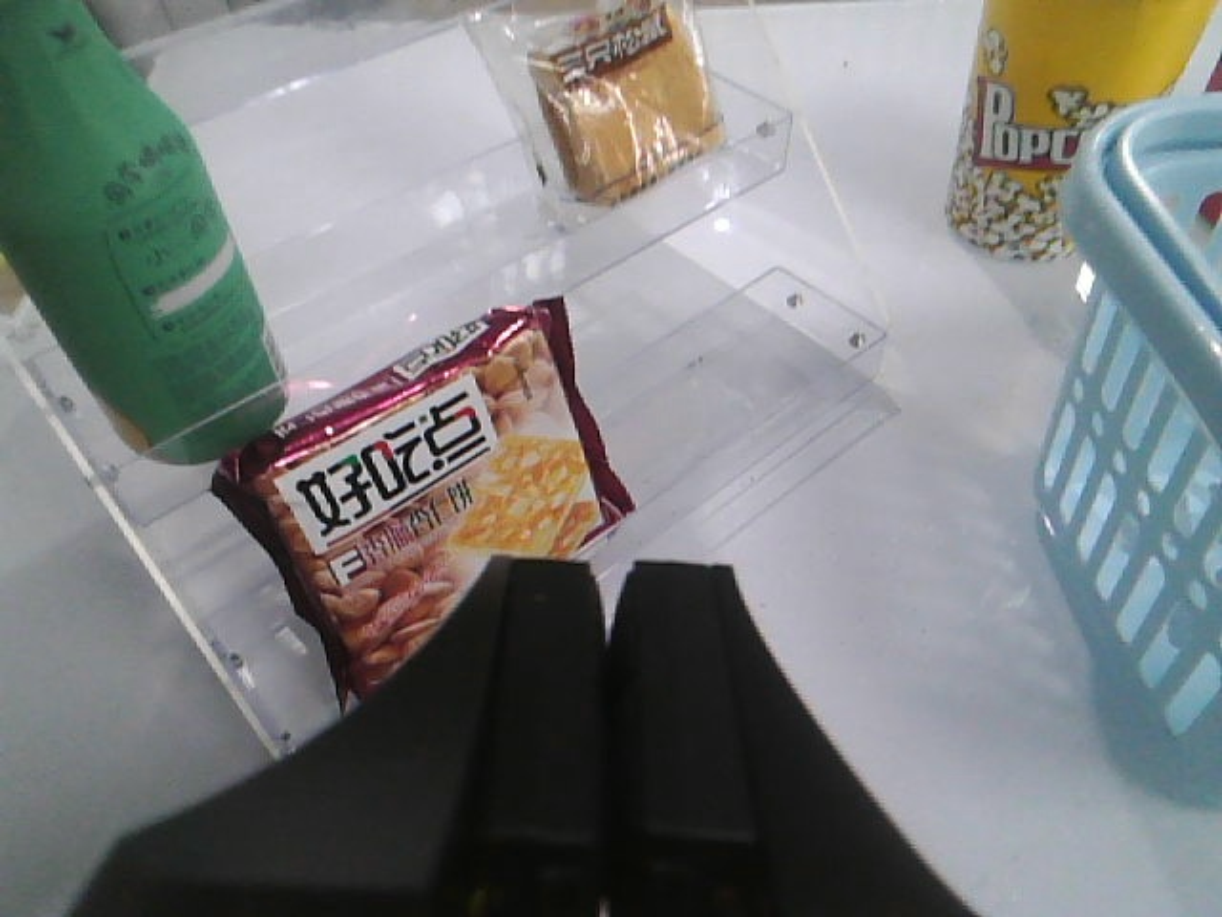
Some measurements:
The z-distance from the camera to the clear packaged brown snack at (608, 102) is 419 mm.
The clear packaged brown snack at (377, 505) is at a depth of 340 mm.
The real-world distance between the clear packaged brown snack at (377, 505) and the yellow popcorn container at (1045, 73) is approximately 394 mm.
